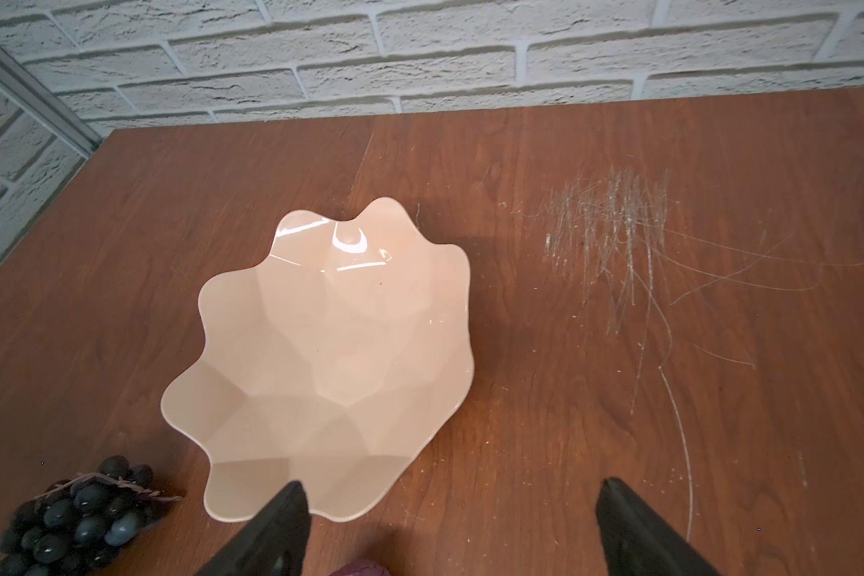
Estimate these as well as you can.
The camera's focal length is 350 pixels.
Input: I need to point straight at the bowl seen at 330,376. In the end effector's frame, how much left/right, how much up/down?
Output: The gripper should go 11.1 centimetres to the left and 11.3 centimetres down.
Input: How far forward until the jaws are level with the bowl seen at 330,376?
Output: It's 19.5 centimetres.
